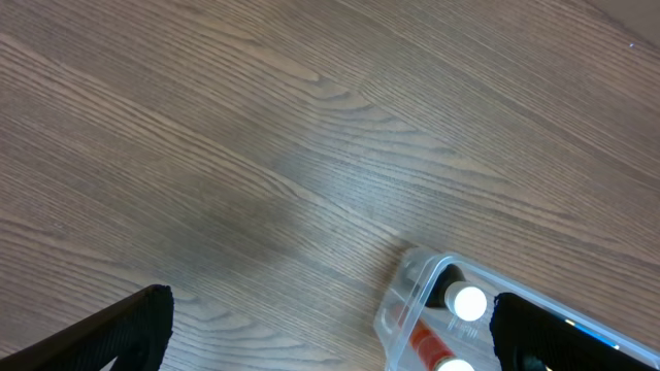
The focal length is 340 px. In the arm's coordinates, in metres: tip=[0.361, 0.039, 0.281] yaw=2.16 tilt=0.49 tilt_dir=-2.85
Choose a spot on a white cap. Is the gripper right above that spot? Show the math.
White cap: pixel (466, 300)
Spot straight below the gripper: (291, 217)
Error right in the picture ≈ 0.144 m
Error up in the picture ≈ -0.061 m
Picture right, in the arm's axes = (cos(yaw), sin(yaw)) = (cos(2.16), sin(2.16)) = (-0.556, 0.831)
Picture up, in the arm's axes = (-sin(yaw), cos(yaw)) = (-0.831, -0.556)
Move = error right × picture right + error up × picture up = 0.144 × (-0.556, 0.831) + (-0.061) × (-0.831, -0.556) = (-0.029, 0.154) m
Goal = tip + move = (0.361, 0.039) + (-0.029, 0.154) = (0.332, 0.193) m
Length of the move = √((-0.029)² + 0.154²) = 0.157 m
Lined up (within 0.02 m)? 0.157 ≥ 0.02, so no
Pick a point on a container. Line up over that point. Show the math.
Container: pixel (466, 336)
Spot straight below the gripper: (291, 217)
Error right in the picture ≈ 0.215 m
Error up in the picture ≈ -0.148 m
Picture right, in the arm's axes = (cos(yaw), sin(yaw)) = (cos(2.16), sin(2.16)) = (-0.556, 0.831)
Picture up, in the arm's axes = (-sin(yaw), cos(yaw)) = (-0.831, -0.556)
Move = error right × picture right + error up × picture up = 0.215 × (-0.556, 0.831) + (-0.148) × (-0.831, -0.556) = (0.003, 0.261) m
Goal = tip + move = (0.361, 0.039) + (0.003, 0.261) = (0.364, 0.300) m
Length of the move = √(0.003² + 0.261²) = 0.261 m
Lined up already (within 0.02 m)? 0.261 ≥ 0.02, so no
